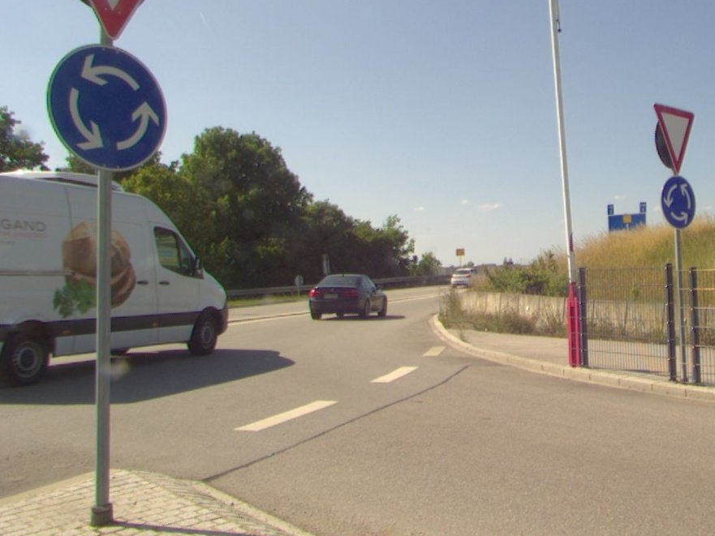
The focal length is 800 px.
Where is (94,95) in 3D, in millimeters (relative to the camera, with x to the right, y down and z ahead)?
(-1222, -795, 4110)

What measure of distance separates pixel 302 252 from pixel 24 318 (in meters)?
52.8

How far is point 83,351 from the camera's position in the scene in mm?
12008

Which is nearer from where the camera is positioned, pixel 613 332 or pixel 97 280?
pixel 97 280

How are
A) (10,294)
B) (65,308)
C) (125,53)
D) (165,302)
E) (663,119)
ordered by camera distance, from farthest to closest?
(165,302), (65,308), (10,294), (663,119), (125,53)

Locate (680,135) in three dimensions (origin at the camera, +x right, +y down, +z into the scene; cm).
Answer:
(363, -145, 850)

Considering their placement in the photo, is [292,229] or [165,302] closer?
[165,302]

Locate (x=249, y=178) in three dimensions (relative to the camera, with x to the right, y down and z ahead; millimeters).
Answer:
(-8508, -7082, 68286)

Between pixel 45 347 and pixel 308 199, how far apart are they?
6138 cm

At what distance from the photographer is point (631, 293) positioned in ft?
60.5

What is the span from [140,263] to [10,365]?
2577 millimetres

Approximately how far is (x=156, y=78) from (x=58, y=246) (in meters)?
7.80

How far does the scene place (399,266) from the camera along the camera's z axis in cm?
7260

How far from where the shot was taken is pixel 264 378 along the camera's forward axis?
10.9m

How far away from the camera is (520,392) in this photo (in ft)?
29.0

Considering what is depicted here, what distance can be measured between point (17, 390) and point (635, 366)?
7.84 metres

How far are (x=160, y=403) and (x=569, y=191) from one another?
5.59m

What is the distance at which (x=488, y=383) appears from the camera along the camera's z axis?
31.6ft

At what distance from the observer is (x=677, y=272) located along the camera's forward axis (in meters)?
19.4

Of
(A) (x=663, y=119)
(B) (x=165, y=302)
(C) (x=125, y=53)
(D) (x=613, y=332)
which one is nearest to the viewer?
(C) (x=125, y=53)

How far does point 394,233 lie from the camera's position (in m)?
71.4

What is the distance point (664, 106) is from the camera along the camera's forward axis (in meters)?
8.31

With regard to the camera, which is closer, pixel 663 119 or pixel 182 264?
pixel 663 119
